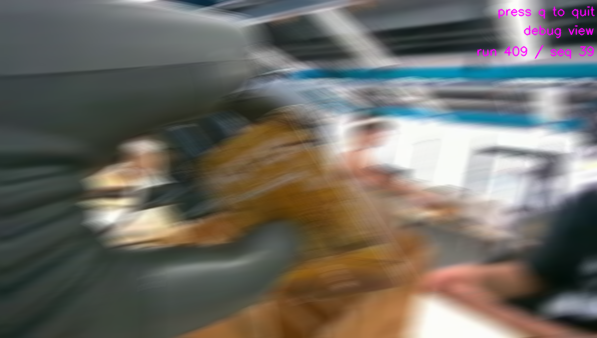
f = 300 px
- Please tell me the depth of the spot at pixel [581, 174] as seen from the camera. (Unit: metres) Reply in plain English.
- About 1.382 m.
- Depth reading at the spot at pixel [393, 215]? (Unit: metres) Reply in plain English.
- About 0.224 m from the camera.
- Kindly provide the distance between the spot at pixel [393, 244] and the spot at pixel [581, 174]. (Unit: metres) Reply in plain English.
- About 1.682 m, straight-line.
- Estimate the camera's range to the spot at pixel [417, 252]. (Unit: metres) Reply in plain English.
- The camera is 0.247 m from the spot at pixel [417, 252].
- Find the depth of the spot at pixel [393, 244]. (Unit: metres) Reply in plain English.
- 0.225 m, roughly.
